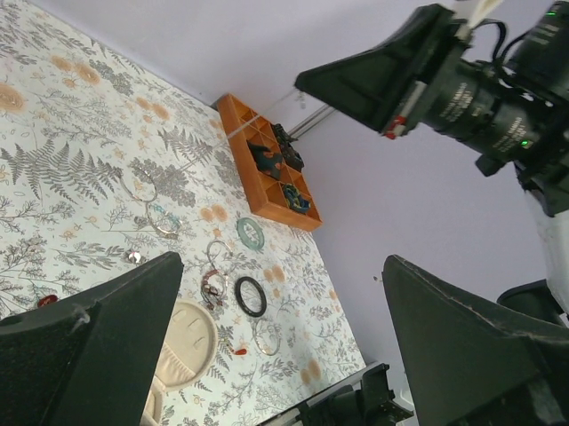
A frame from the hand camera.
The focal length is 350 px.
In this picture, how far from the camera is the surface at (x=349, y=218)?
1.010 metres.
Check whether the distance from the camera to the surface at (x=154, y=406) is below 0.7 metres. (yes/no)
Yes.
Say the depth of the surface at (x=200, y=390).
0.445 metres.
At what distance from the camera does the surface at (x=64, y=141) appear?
0.471 metres.
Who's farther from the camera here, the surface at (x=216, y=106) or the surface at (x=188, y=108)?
The surface at (x=216, y=106).
